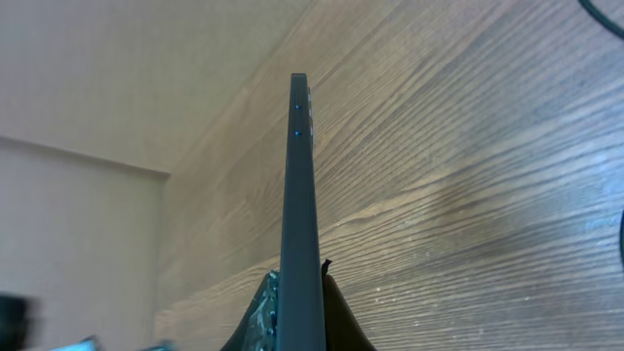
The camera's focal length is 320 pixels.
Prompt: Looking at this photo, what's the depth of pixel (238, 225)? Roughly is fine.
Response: 0.56 meters

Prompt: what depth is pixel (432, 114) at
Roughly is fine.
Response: 0.31 meters

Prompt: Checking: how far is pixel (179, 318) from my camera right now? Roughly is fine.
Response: 0.68 meters

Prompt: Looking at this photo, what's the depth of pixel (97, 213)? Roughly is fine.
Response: 0.83 meters

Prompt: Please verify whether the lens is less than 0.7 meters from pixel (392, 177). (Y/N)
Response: Y

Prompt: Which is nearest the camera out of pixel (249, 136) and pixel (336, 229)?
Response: Pixel (336, 229)

